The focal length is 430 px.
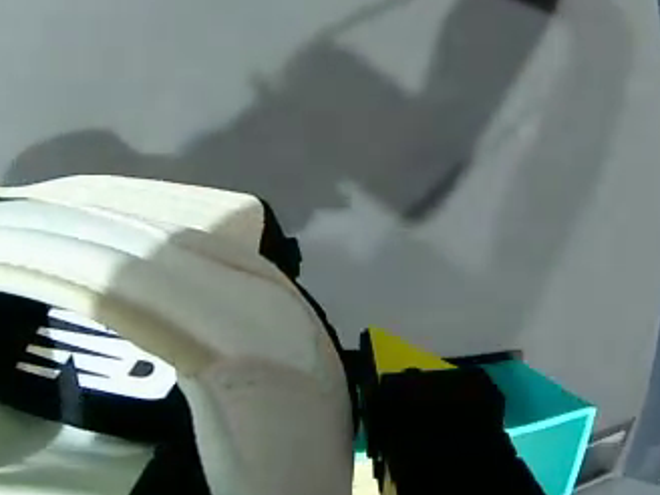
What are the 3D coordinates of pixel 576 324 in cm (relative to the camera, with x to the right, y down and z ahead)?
(30.1, 10.8, 46.1)

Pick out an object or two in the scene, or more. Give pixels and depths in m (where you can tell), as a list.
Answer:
- sneaker (29, 294)
- teal shoebox (538, 421): 0.304 m

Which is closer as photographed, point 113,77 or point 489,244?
point 113,77

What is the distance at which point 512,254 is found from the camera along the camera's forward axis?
433mm

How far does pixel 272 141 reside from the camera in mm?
383

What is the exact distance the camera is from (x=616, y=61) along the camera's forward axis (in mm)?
427

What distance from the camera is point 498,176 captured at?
0.42 meters

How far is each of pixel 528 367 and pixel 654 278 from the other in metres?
0.26

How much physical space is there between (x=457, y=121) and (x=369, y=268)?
0.568 ft

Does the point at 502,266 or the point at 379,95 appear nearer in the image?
the point at 379,95

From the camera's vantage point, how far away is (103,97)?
353 millimetres

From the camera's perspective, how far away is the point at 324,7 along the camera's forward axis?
371 mm

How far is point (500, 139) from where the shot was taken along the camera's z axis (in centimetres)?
41.5

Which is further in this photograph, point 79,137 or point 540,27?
point 540,27

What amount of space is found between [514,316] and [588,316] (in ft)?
0.40

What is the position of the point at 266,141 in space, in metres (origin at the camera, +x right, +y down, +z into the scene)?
(-0.059, -0.096, 0.382)

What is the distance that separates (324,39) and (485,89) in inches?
6.99

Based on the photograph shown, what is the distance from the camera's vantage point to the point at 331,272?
0.41 metres
